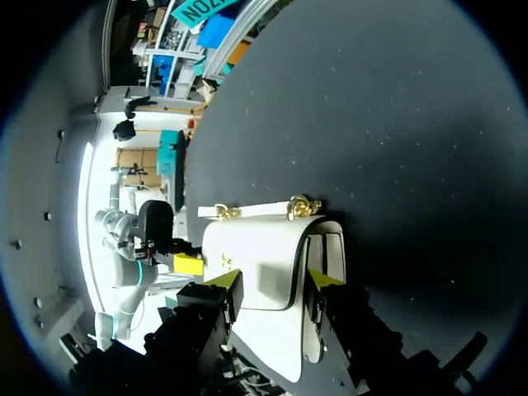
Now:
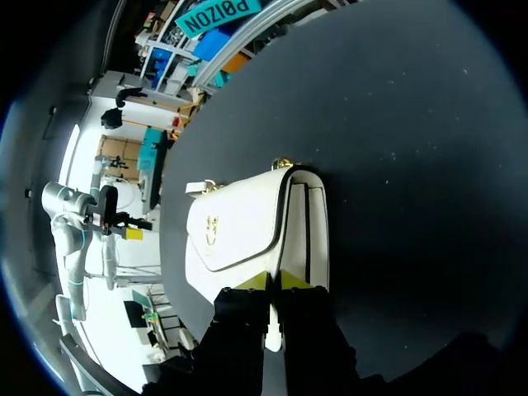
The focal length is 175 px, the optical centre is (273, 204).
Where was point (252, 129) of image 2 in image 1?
[302, 73]
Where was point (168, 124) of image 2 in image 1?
[184, 127]
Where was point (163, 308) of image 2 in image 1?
hidden
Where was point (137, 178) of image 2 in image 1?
[159, 184]
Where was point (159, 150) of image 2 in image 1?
[178, 151]
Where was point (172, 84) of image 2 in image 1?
[180, 88]
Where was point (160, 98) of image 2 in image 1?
[170, 103]
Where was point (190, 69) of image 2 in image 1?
[197, 69]
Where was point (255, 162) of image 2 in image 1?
[321, 106]
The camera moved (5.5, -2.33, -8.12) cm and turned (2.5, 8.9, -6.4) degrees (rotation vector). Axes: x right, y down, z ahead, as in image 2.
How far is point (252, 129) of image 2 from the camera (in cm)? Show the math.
Same point in image 1: (302, 73)
Lens distortion: too large to triangulate
Depth by eye ≈ 24.4 cm
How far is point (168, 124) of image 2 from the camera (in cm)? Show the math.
Same point in image 1: (184, 127)
Lens distortion: too large to triangulate
Depth by eye ≈ 287.7 cm
